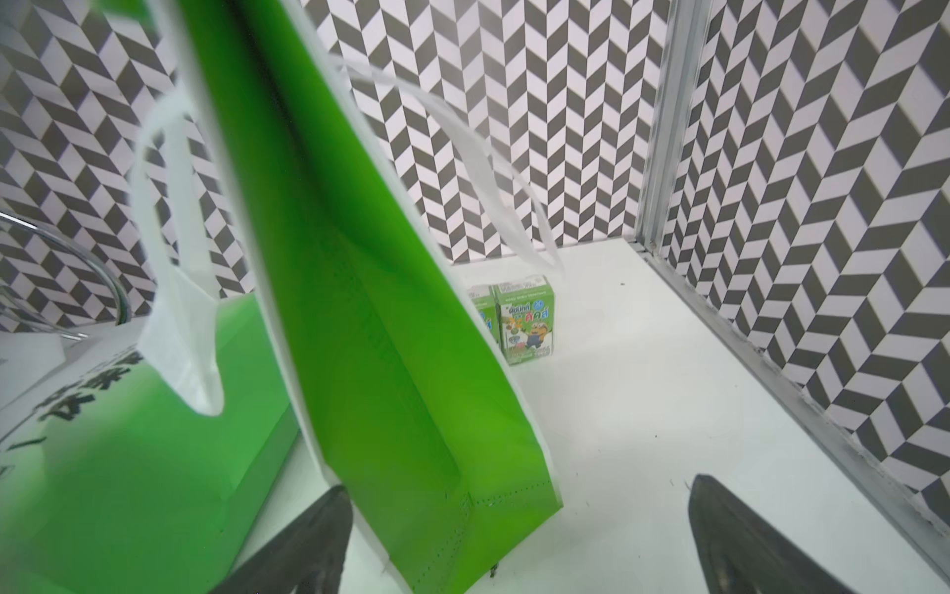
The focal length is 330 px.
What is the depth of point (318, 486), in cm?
23.7
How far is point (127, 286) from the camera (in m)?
0.469
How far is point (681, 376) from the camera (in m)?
0.302
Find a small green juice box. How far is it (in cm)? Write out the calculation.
Pixel: (527, 319)
Opposite edges: (521, 280), (534, 358)
Apparent size = √((534 − 521)² + (358 − 280)²) = 79 px
True size ≈ 7.5 cm
Depth = focal length × true size / apparent size = 330 × 7.5 / 79 = 31.3 cm
